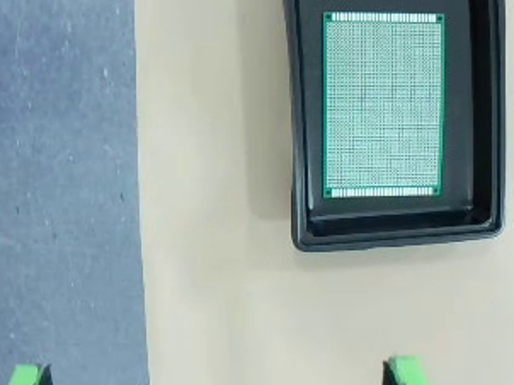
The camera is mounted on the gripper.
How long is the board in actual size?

4.7 inches

